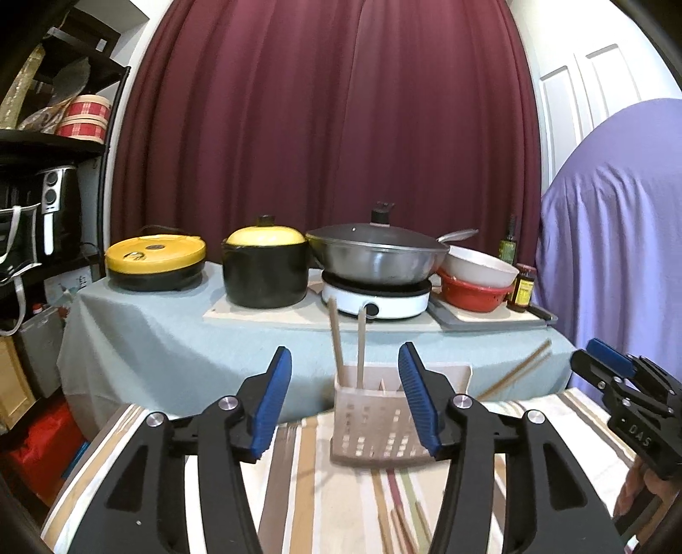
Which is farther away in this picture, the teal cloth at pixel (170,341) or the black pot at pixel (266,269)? the black pot
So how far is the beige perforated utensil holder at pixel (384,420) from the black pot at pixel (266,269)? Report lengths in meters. 0.386 meters
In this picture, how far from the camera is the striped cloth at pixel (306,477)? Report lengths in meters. 0.282 meters
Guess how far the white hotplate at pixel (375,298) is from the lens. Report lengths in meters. 0.499 meters
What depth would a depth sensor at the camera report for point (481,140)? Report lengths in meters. 0.836 meters
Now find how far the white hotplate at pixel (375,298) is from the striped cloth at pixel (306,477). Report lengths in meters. 0.339 meters
